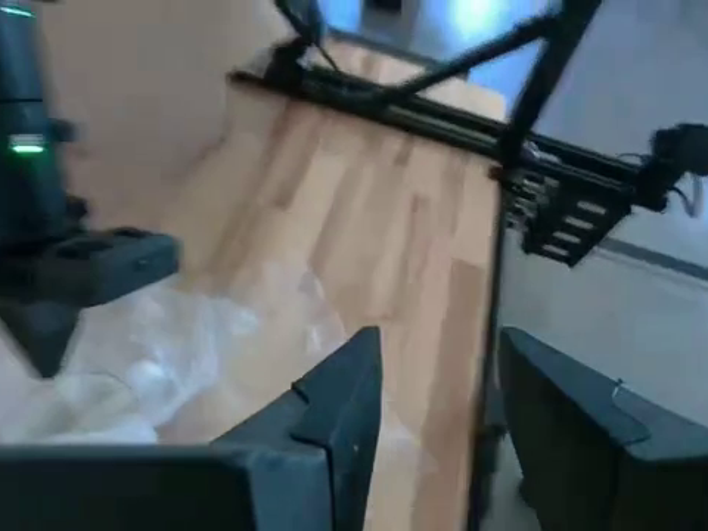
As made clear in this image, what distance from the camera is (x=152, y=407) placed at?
477 mm

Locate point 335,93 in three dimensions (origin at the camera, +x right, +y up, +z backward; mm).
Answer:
(-26, 262, -735)

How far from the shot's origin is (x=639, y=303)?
5.160 feet

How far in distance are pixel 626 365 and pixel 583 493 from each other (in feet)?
5.361

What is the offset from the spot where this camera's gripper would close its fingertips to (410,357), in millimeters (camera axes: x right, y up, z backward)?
(45, -84, -430)

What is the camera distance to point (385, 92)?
712 mm

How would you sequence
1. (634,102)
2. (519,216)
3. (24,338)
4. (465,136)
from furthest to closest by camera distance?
(634,102), (519,216), (465,136), (24,338)

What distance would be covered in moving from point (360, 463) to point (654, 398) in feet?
5.409

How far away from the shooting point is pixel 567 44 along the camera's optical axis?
562 millimetres

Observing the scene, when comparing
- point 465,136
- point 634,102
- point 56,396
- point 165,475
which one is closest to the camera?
point 165,475

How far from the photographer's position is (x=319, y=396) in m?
0.072

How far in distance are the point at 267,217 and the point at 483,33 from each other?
2195 mm

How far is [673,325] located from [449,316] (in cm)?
139.0

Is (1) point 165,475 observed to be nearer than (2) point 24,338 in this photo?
Yes

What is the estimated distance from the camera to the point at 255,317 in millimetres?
542

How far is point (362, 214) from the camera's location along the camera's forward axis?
0.642 m

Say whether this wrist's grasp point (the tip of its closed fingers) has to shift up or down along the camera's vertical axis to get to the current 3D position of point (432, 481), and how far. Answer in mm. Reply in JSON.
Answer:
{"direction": "down", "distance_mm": 196}

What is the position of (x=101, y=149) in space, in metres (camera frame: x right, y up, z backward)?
(-0.320, 0.148, -0.641)

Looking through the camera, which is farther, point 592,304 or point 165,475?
point 592,304

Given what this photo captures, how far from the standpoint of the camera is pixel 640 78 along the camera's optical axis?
229.2cm

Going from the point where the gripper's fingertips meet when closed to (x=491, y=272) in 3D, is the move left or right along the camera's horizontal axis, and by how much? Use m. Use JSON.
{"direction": "right", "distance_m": 0.163}

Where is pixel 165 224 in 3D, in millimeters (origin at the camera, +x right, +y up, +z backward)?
(-222, 48, -592)

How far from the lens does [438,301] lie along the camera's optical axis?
1.914ft

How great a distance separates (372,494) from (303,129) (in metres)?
0.502

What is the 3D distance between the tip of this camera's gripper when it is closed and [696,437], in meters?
0.056

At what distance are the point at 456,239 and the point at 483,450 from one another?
0.279m

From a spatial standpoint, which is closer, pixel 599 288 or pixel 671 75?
pixel 599 288
